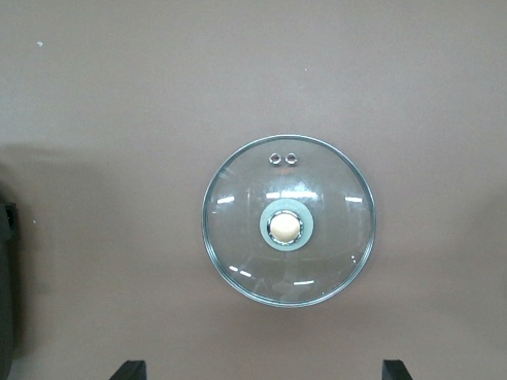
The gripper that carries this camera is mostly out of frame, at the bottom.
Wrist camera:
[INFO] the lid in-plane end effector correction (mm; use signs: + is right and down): [+7, -46]
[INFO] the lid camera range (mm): 530
